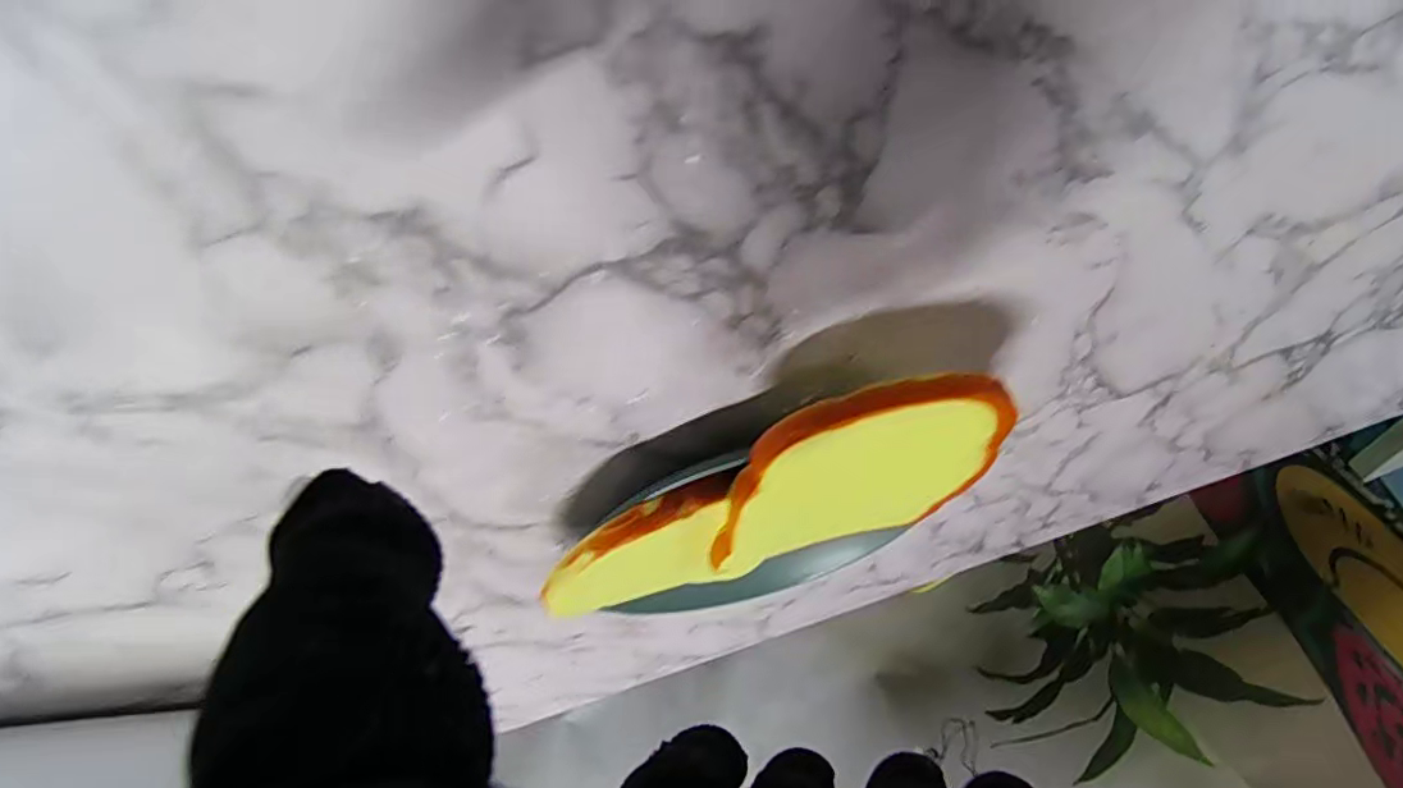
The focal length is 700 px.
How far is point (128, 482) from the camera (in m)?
0.201
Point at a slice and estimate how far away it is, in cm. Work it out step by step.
Pixel: (865, 461)
Endpoints: (729, 503), (1016, 419)
Size in the image = √((1016 − 729)² + (503 − 419)²) = 299 px
Physical size ≈ 10.4 cm
Distance = focal length × physical size ÷ size in the image = 700 × 10.4 ÷ 299 = 24.3 cm
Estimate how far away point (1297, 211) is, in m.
0.239
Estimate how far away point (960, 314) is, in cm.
24.0
